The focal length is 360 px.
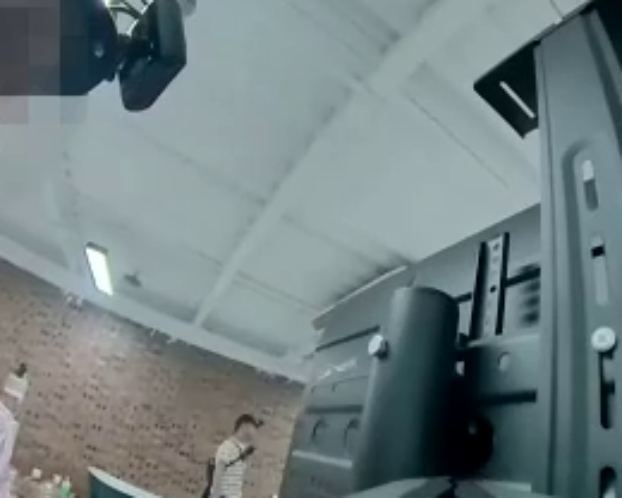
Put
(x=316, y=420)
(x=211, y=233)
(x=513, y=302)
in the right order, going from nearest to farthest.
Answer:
(x=513, y=302), (x=316, y=420), (x=211, y=233)

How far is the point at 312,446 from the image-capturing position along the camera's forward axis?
33.1cm

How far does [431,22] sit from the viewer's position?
3.952ft

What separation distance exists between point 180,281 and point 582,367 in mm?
4116

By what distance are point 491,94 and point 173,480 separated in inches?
185.07

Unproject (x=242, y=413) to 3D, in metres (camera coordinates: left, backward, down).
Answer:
(0.932, -4.419, 1.965)

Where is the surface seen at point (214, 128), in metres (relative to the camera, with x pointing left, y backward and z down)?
(0.556, -2.128, -0.665)

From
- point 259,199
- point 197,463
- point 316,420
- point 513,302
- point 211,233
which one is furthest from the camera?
point 197,463

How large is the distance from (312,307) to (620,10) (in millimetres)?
3554

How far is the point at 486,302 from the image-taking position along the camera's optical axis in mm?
274

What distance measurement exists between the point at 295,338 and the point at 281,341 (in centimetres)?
27.1

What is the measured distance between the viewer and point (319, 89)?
5.665 ft

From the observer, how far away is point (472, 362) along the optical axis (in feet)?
0.625

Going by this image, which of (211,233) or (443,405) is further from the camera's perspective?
(211,233)

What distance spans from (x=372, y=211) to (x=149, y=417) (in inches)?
137.99

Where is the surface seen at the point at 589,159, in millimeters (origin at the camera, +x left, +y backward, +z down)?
(-160, -173, -62)

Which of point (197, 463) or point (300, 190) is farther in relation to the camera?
point (197, 463)

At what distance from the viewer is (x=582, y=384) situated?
0.117 m

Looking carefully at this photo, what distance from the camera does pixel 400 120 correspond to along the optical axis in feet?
5.580

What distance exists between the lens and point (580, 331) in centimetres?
13.1

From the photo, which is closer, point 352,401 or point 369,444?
point 369,444

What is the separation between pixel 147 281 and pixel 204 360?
1.150 meters

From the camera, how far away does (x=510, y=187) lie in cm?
174.5
